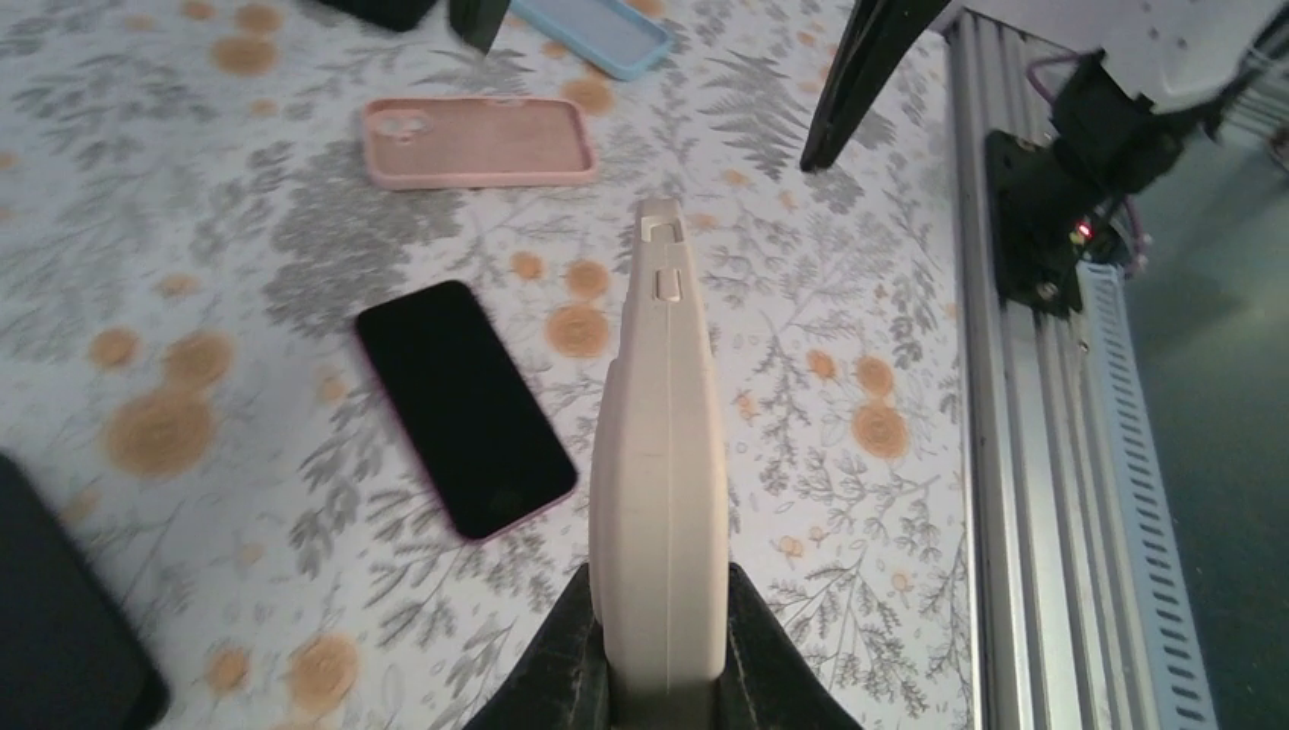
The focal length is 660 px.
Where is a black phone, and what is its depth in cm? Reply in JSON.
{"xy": [476, 426], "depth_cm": 35.1}
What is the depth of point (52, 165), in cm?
37.3
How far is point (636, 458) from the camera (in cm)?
6.9
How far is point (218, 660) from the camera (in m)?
0.279
